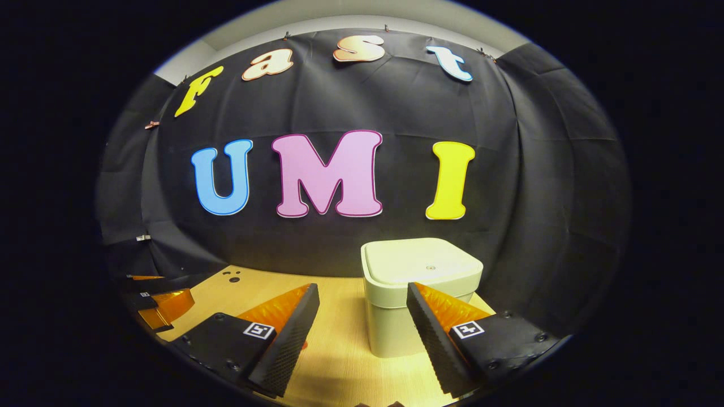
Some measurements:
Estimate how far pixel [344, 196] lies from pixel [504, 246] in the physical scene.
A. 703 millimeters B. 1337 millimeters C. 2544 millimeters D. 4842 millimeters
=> A.
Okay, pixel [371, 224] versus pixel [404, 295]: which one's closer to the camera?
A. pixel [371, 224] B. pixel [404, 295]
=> B.
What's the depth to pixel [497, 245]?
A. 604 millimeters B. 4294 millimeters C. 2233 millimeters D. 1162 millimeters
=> A.
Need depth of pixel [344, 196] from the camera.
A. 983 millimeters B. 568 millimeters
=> B.
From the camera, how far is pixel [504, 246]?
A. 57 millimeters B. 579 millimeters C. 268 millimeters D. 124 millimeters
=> B.
